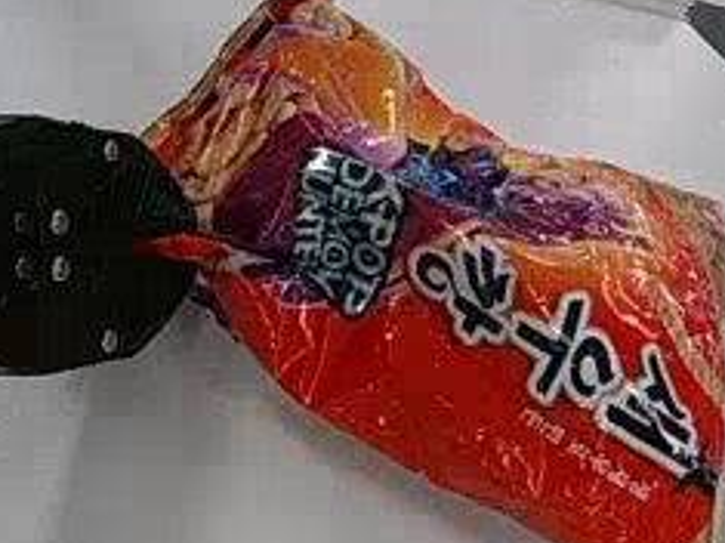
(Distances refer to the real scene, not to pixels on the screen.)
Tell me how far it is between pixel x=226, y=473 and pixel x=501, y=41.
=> 33.2 centimetres
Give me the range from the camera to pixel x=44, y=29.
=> 28.9 centimetres
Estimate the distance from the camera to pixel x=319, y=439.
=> 20.1 centimetres
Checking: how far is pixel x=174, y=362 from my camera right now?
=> 20.4 centimetres
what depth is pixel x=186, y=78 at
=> 29.7 centimetres
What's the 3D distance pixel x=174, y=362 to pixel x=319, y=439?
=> 4.9 centimetres
